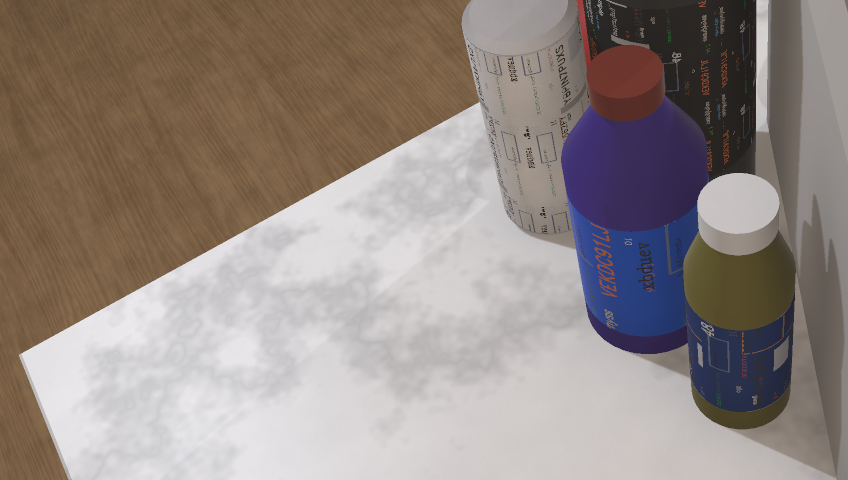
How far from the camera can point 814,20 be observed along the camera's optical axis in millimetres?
464

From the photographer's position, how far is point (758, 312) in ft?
1.59

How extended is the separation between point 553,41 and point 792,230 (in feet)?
0.51

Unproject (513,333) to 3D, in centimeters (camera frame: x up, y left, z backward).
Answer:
(-4.6, -4.4, -61.0)

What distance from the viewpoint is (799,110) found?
0.53m

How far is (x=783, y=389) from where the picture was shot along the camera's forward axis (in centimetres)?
54.0

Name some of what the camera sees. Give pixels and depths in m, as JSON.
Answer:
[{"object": "bottle", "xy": [739, 304], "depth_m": 0.482}]

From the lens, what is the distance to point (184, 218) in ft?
5.91

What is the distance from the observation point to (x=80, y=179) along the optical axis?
1899 millimetres

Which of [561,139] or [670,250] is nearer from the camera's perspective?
[670,250]

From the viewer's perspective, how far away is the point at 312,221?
684 mm

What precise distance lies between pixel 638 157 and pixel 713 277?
57mm

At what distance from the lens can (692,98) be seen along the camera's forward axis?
55.3 cm

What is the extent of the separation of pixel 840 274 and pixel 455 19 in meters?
1.54

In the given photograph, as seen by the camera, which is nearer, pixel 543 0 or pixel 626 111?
pixel 626 111

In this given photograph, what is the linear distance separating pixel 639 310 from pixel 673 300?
1.6 cm

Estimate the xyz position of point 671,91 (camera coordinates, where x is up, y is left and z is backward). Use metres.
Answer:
(0.066, -0.110, -0.550)

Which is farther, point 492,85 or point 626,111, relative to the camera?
point 492,85
